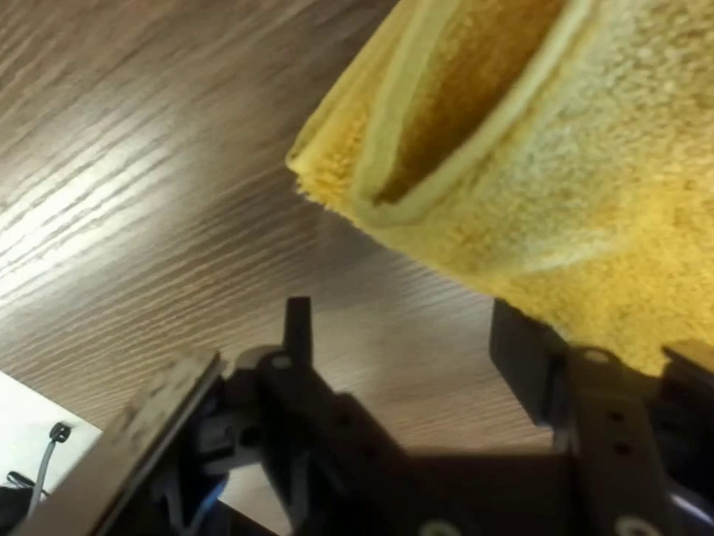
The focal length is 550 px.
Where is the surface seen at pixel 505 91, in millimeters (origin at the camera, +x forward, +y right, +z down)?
(131, 34, -41)

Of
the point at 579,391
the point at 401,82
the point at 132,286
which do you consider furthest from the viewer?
the point at 132,286

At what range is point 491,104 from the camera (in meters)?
0.133

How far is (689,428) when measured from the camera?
11.8 centimetres

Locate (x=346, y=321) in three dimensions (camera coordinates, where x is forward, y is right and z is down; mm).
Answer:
(192, -4, 19)

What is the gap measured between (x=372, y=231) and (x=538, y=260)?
0.152 ft

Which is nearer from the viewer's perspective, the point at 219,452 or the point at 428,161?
the point at 219,452

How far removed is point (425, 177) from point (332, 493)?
86 millimetres

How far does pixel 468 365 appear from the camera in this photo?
20.7cm

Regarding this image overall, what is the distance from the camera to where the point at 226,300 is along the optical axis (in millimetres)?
186

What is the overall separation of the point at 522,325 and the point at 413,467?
0.263ft

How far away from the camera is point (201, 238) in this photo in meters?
0.166

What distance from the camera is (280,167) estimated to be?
5.77 inches

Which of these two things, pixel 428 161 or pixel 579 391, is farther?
pixel 428 161

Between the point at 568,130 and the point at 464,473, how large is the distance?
0.087 m

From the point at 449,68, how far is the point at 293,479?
0.096m

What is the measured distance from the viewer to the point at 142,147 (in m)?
0.143

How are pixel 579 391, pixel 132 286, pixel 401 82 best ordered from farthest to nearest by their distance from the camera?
pixel 132 286 → pixel 401 82 → pixel 579 391

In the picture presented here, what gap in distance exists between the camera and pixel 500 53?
0.415ft

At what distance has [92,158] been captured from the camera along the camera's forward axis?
0.481ft

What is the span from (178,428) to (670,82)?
5.10 inches

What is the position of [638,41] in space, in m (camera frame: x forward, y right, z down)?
(0.123, 0.061, -0.049)

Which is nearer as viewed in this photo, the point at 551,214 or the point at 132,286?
the point at 551,214
